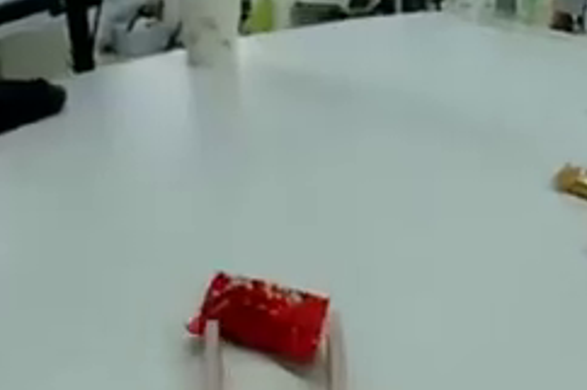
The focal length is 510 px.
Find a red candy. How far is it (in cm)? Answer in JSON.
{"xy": [263, 316], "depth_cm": 15.9}
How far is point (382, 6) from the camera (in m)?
3.51
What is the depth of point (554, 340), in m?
0.16
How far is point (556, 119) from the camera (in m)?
0.37
